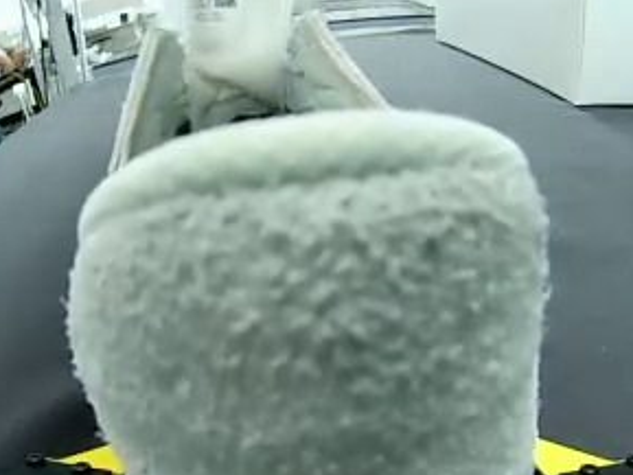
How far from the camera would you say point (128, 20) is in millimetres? Approximately 3773 mm.
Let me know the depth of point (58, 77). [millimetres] Approximately 1755 mm.
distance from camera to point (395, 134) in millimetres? Approximately 48 mm.
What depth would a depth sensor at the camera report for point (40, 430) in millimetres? Approximately 142 mm.
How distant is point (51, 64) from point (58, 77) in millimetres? Approximately 72 mm.
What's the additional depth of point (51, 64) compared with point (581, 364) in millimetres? Approximately 1563 mm.
